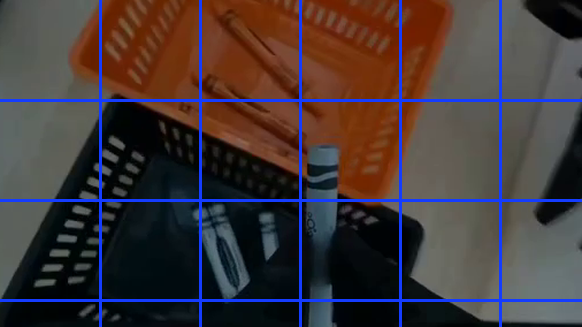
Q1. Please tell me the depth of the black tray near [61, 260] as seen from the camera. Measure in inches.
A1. 6.3 inches

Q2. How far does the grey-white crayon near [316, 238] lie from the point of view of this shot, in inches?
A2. 3.9 inches

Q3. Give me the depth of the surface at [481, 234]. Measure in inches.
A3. 9.1 inches

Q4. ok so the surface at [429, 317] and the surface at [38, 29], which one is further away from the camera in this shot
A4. the surface at [38, 29]

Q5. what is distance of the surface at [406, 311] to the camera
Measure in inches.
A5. 2.4 inches

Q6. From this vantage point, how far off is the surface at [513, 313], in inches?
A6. 8.9 inches

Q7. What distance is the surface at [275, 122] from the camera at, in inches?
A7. 8.5 inches

